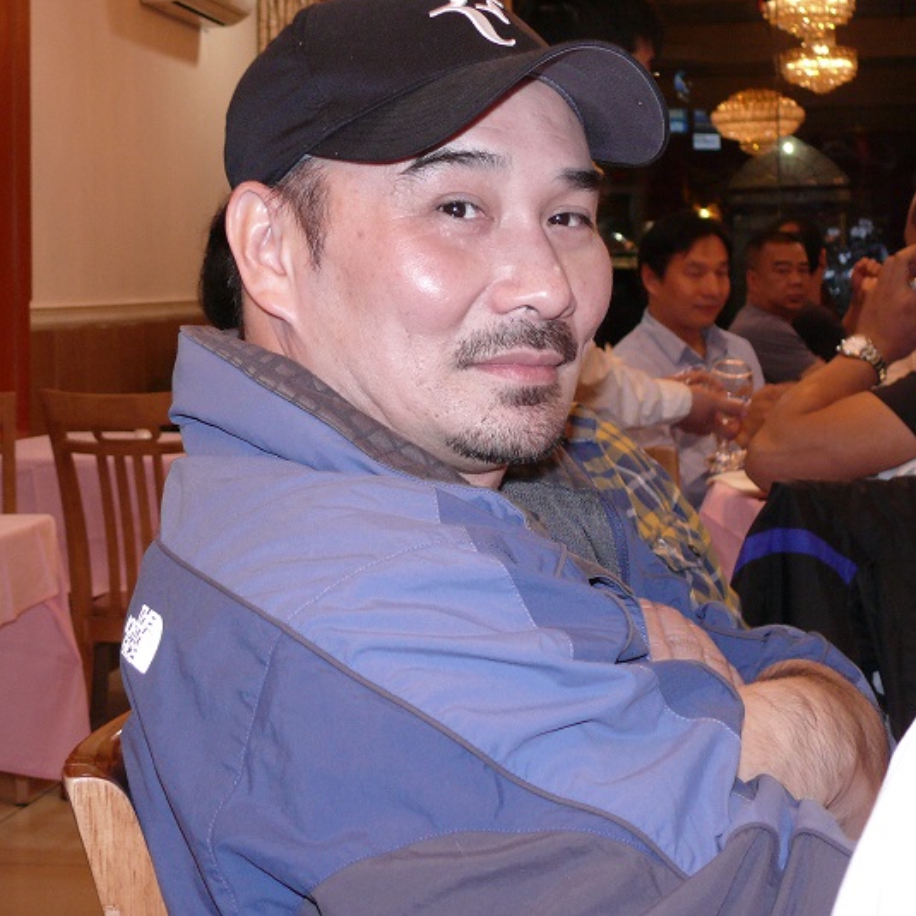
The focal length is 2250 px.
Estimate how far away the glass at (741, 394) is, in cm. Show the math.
Edge pixels: (732, 358), (731, 471)
Real size ≈ 20.1 cm
Size in the image = √((732 - 731)² + (471 - 358)²) = 113 px
Distance from the camera = focal length · real size / size in the image = 2250 · 20.1 / 113 = 400.2 cm
